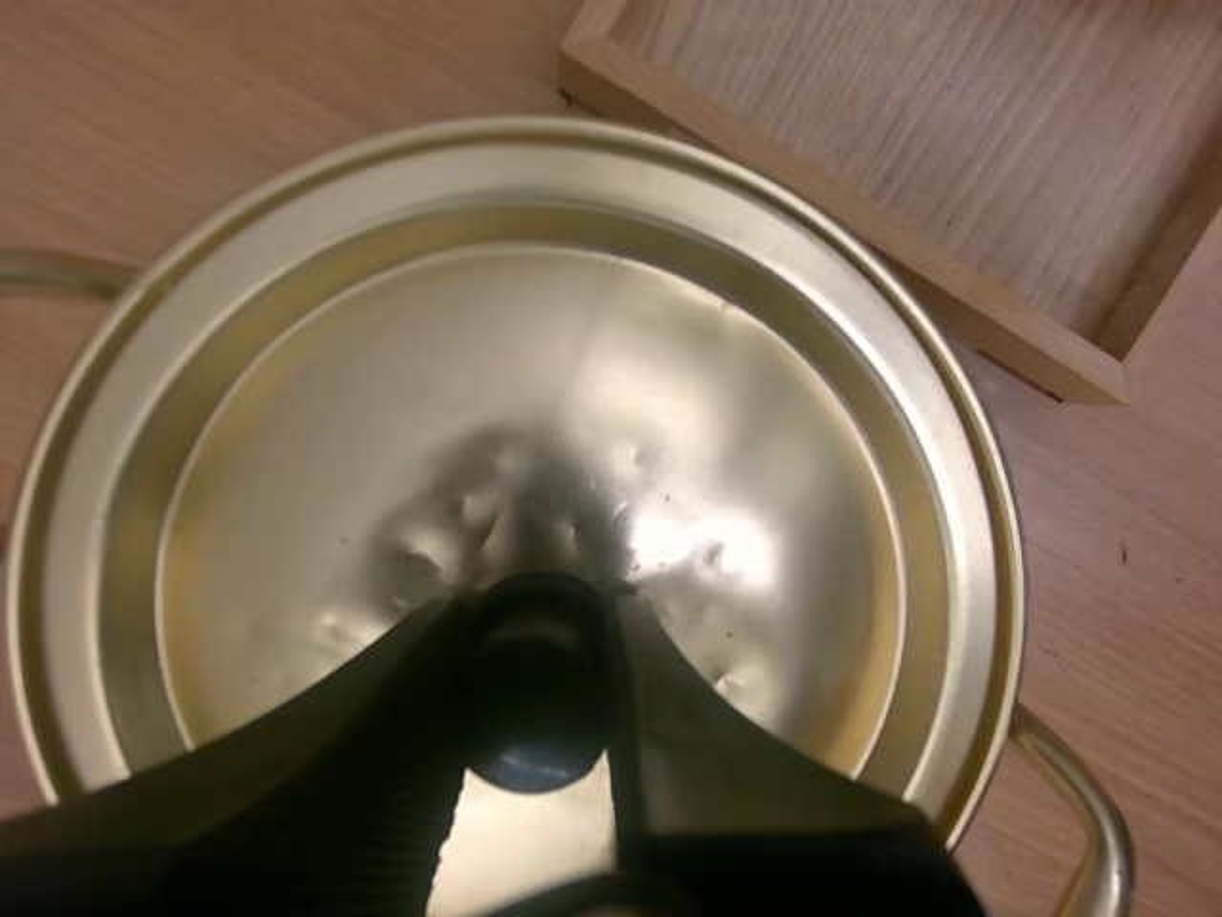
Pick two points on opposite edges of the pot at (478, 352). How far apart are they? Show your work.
Real size ≈ 16.2 cm
Opposite edges: (43, 430), (1019, 538)
Size in the image = √((1019 − 43)² + (538 − 430)²) = 982 px
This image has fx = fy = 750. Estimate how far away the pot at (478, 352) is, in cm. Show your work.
Depth = focal length × real size ÷ size in the image = 750 × 16.2 ÷ 982 = 12.4 cm
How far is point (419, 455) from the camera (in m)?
0.134
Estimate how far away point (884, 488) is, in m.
0.137
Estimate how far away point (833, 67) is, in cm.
18.1
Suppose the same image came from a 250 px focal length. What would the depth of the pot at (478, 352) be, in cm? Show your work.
Depth = focal length × real size ÷ size in the image = 250 × 16.2 ÷ 982 = 4.1 cm
